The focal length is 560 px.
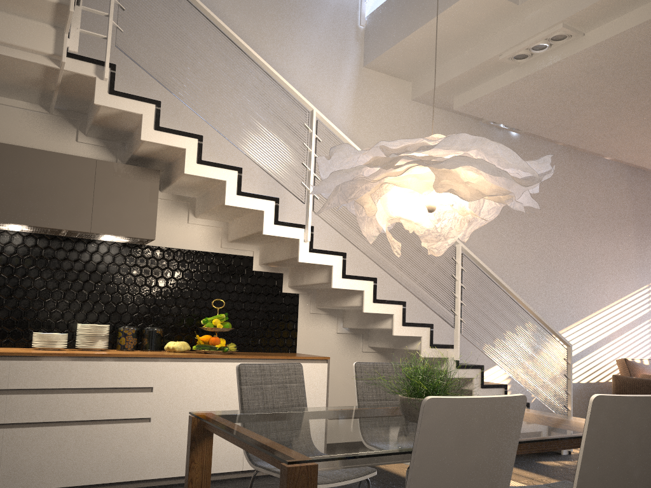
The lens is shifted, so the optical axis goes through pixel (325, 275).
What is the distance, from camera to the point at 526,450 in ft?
7.18

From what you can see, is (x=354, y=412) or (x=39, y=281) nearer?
(x=354, y=412)

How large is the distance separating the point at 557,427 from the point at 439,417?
3.61 ft

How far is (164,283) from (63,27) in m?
1.94

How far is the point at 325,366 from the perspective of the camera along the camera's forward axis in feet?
14.8

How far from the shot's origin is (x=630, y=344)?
755cm

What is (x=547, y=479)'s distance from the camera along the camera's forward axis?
4.44 meters

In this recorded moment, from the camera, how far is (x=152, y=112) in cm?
367

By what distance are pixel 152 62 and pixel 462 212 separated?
227 centimetres

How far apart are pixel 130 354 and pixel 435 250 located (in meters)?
2.23

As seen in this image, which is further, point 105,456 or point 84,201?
point 84,201

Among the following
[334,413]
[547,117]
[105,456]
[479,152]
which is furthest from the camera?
[547,117]

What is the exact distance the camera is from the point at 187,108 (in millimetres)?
4710

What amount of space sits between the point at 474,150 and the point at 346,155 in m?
0.55

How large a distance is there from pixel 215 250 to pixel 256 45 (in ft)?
6.26

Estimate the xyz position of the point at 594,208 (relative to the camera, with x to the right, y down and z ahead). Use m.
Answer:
(3.52, -0.87, 7.36)

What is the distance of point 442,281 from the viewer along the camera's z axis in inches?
186

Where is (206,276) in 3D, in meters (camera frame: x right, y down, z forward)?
(-0.99, 0.01, 4.68)

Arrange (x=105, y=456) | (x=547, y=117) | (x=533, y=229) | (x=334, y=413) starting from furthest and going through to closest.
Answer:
(x=533, y=229), (x=547, y=117), (x=105, y=456), (x=334, y=413)

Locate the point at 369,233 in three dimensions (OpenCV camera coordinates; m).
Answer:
(0.21, -0.20, 2.75)

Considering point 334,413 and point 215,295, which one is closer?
point 334,413

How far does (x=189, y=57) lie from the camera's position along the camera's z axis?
376 centimetres

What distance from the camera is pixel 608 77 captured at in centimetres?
497
